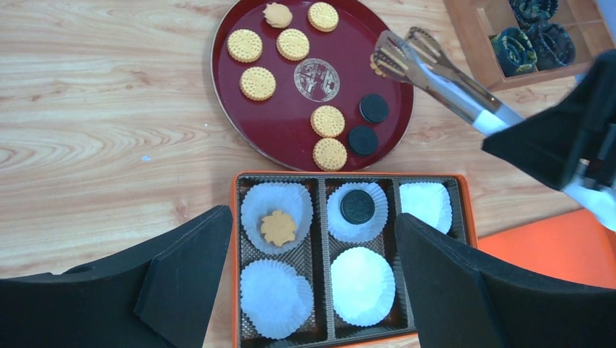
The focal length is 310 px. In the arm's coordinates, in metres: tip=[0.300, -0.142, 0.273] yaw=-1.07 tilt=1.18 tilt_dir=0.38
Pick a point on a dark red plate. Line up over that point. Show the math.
Dark red plate: pixel (332, 77)
Spot straight below the gripper: (256, 246)
Error right in the image ≈ 0.096 m
Error up in the image ≈ 0.253 m
Image right, in the arm's axes = (cos(yaw), sin(yaw)) = (cos(-1.07), sin(-1.07)) = (0.480, -0.877)
Image up, in the arm's axes = (-sin(yaw), cos(yaw)) = (0.877, 0.480)
Move = error right × image right + error up × image up = 0.096 × (0.480, -0.877) + 0.253 × (0.877, 0.480) = (0.268, 0.037) m
Target = tip + move = (0.300, -0.142) + (0.268, 0.037) = (0.568, -0.105) m
Length of the move = √(0.268² + 0.037²) = 0.271 m
Lined up to begin with (within 0.02 m)? 0.271 ≥ 0.02, so no
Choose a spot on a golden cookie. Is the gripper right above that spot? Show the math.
Golden cookie: pixel (257, 80)
Spot straight below the gripper: (256, 246)
Error right in the image ≈ -0.015 m
Error up in the image ≈ 0.221 m
Image right, in the arm's axes = (cos(yaw), sin(yaw)) = (cos(-1.07), sin(-1.07)) = (0.480, -0.877)
Image up, in the arm's axes = (-sin(yaw), cos(yaw)) = (0.877, 0.480)
Move = error right × image right + error up × image up = -0.015 × (0.480, -0.877) + 0.221 × (0.877, 0.480) = (0.187, 0.119) m
Target = tip + move = (0.300, -0.142) + (0.187, 0.119) = (0.487, -0.023) m
Length of the move = √(0.187² + 0.119²) = 0.222 m
Lined up (within 0.02 m)? 0.222 ≥ 0.02, so no
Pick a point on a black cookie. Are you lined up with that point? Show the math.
Black cookie: pixel (358, 203)
Spot straight below the gripper: (256, 246)
Error right in the image ≈ 0.133 m
Error up in the image ≈ 0.063 m
Image right, in the arm's axes = (cos(yaw), sin(yaw)) = (cos(-1.07), sin(-1.07)) = (0.480, -0.877)
Image up, in the arm's axes = (-sin(yaw), cos(yaw)) = (0.877, 0.480)
Move = error right × image right + error up × image up = 0.133 × (0.480, -0.877) + 0.063 × (0.877, 0.480) = (0.119, -0.086) m
Target = tip + move = (0.300, -0.142) + (0.119, -0.086) = (0.419, -0.228) m
Length of the move = √(0.119² + (-0.086)²) = 0.147 m
Lined up (within 0.02 m)? 0.147 ≥ 0.02, so no
